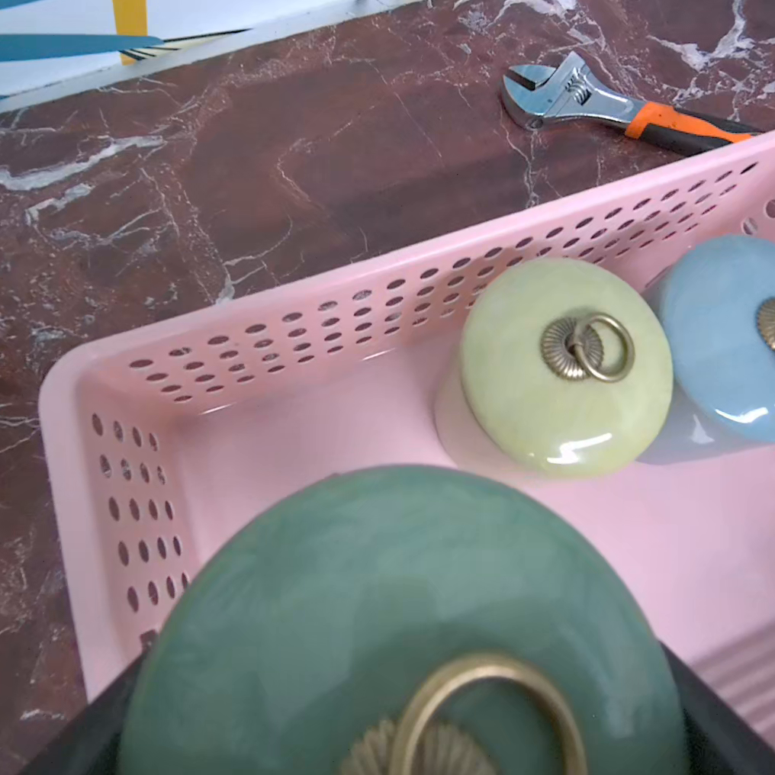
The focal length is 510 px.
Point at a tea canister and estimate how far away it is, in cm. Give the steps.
Location: (756, 319)
Edges: (748, 447), (754, 238)
Apparent size = sqrt((754 - 748)^2 + (447 - 238)^2) = 209 px
Real size: about 7.9 cm
Distance = focal length * real size / apparent size = 510 * 7.9 / 209 = 19.3 cm
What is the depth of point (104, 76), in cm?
32.0
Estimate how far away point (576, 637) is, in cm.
6.7
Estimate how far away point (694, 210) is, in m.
0.26
